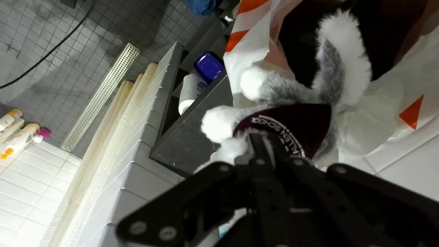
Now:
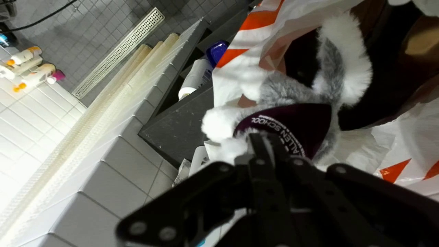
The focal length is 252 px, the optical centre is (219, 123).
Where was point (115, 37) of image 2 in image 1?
[95, 81]
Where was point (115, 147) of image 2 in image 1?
[131, 173]
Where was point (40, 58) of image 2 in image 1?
[22, 120]
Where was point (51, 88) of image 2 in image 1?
[39, 147]
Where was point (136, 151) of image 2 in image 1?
[152, 173]
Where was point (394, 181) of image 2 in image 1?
[418, 122]
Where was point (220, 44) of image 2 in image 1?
[204, 56]
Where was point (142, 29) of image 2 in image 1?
[120, 66]
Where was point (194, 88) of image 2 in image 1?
[192, 100]
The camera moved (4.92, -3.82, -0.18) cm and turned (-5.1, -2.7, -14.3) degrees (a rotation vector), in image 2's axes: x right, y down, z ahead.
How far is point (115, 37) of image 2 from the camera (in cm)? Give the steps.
In image 1: (95, 81)
Lens distortion: small
Without the rotation = (95, 81) rotated by (5.1, 2.7, 14.3) degrees = (123, 31)
Parallax in x = 123 - 115 = 8 px, too small to triangulate
Depth ≈ 145.3 cm
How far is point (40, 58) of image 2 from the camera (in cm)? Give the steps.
In image 1: (22, 120)
Lens distortion: small
Without the rotation = (22, 120) rotated by (5.1, 2.7, 14.3) degrees = (47, 52)
Parallax in x = 47 - 40 = 7 px, too small to triangulate
Depth ≈ 159.5 cm
